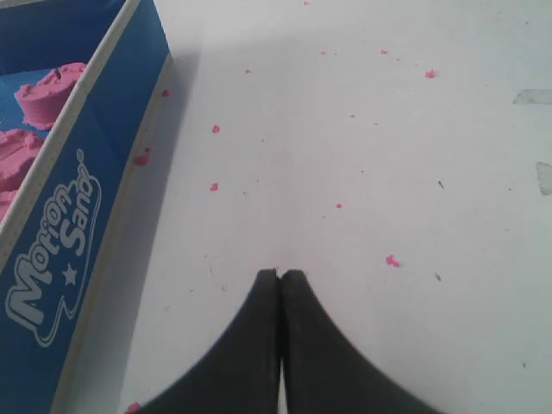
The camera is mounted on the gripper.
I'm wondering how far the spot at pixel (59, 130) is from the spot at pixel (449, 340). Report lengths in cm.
24.6
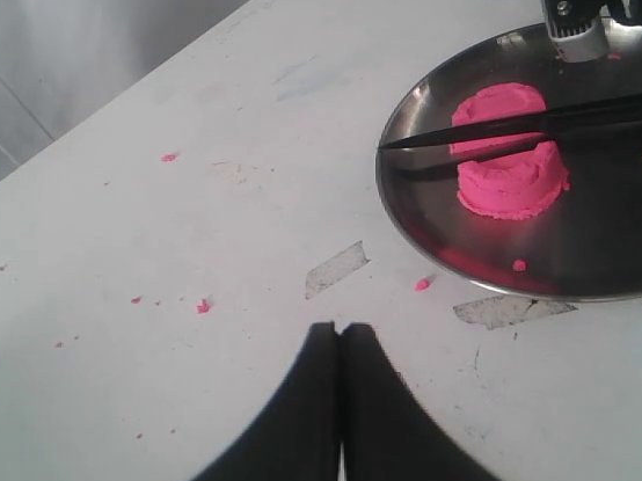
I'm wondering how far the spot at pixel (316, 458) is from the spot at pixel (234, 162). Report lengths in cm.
45.0
